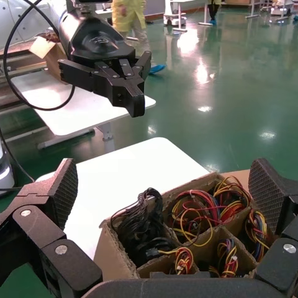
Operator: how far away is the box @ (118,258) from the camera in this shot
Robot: 0.40 metres
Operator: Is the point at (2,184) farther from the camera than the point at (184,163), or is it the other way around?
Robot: the point at (2,184)
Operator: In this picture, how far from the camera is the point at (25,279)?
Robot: 1.31 metres
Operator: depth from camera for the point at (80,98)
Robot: 1.61 metres
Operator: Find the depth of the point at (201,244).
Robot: 0.43 metres
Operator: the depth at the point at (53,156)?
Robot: 2.14 metres
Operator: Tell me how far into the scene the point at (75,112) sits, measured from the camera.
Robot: 1.43 metres
